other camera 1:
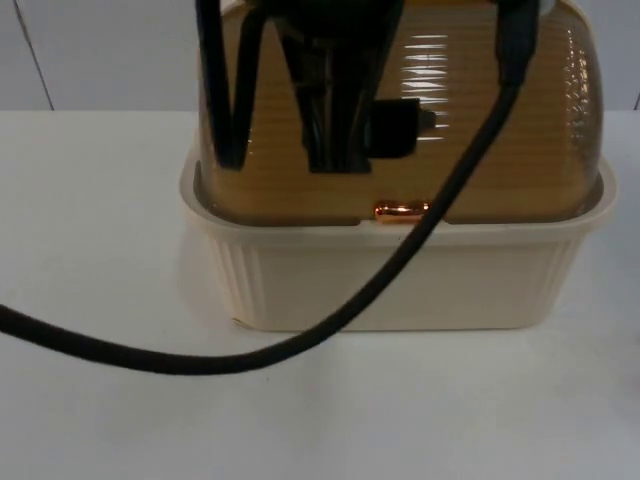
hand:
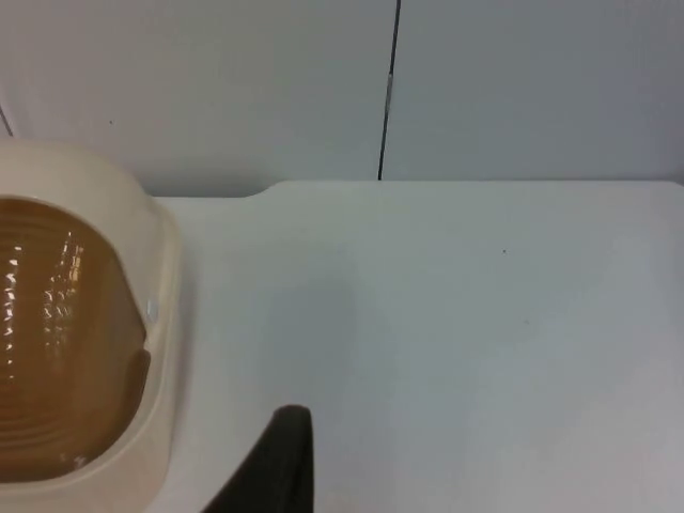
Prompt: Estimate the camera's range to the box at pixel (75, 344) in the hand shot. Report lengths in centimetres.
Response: 37.9 cm

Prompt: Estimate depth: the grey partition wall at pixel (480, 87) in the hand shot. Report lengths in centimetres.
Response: 65.4 cm

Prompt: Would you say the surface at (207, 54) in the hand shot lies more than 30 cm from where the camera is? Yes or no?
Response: yes

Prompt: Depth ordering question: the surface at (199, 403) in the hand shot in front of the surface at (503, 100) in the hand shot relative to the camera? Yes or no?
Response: yes

